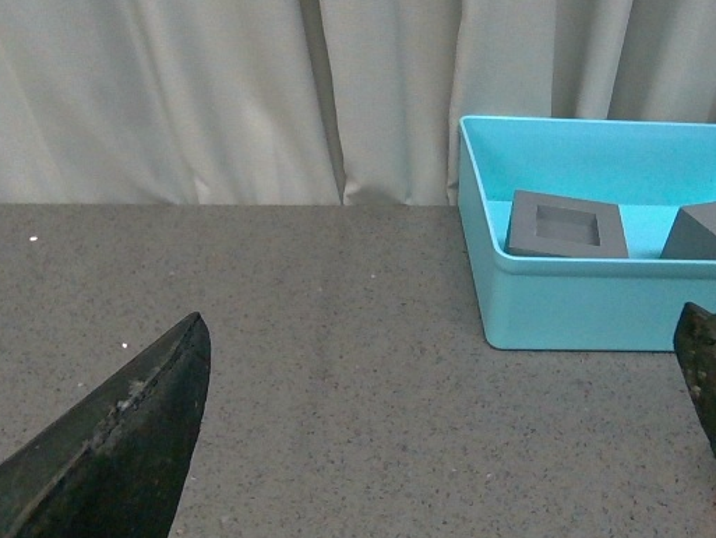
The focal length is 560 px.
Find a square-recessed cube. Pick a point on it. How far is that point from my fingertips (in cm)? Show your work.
Where the fingertips would meet: pixel (439, 325), depth ≈ 10.2 cm
Square-recessed cube: pixel (549, 225), depth ≈ 47.5 cm
Ahead = object depth − fingertip depth = 47.5 − 10.2 = 37.3 cm
Right of the fingertips ≈ 13.1 cm
Down from the fingertips ≈ -1.7 cm
Straight-line distance = √(ahead² + right² + down²) = √(37.3² + 13.1² + (-1.7)²) = 39.6 cm
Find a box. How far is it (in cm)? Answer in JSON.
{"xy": [701, 155], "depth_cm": 60.7}
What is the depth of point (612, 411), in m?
0.405
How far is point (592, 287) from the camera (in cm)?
40.0
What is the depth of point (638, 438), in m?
0.387
